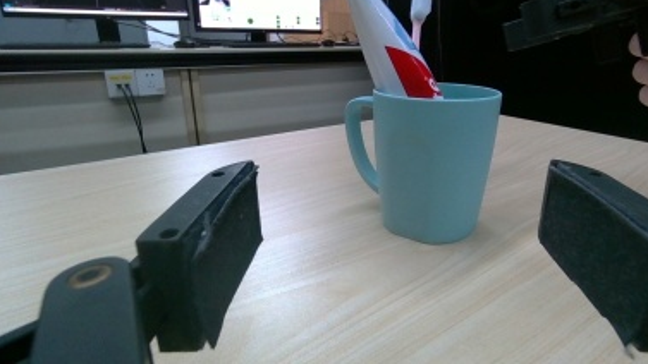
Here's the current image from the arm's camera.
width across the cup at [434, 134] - 98 mm.
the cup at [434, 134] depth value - 228 mm.
